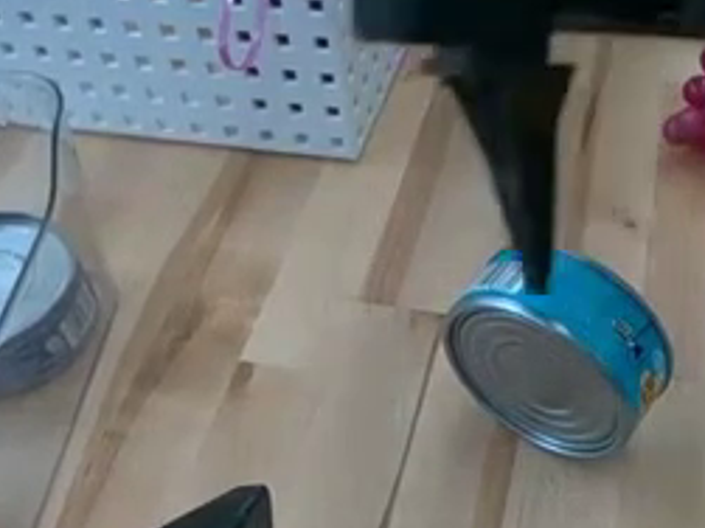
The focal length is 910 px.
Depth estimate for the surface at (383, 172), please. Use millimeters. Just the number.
498
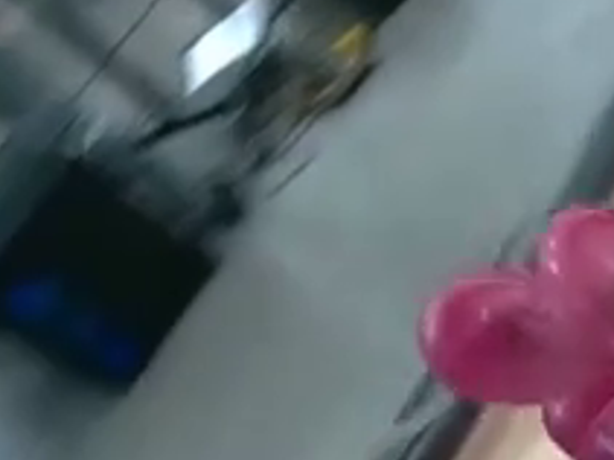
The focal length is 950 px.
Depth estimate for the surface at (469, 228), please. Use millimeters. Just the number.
2165
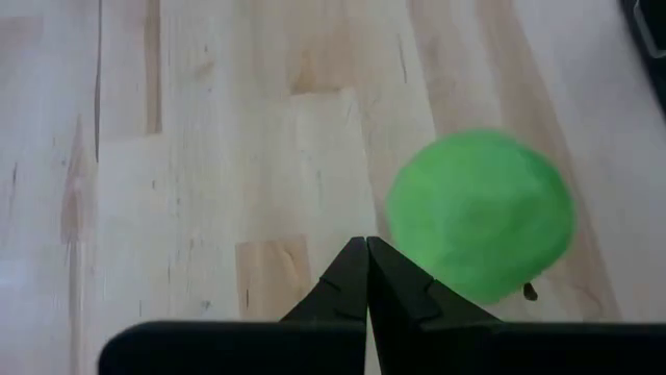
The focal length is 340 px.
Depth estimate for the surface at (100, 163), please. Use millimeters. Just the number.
219
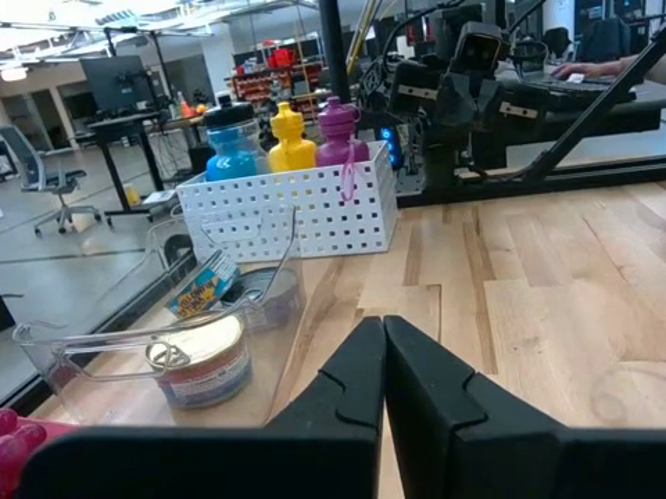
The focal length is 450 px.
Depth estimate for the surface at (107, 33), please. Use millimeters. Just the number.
4744
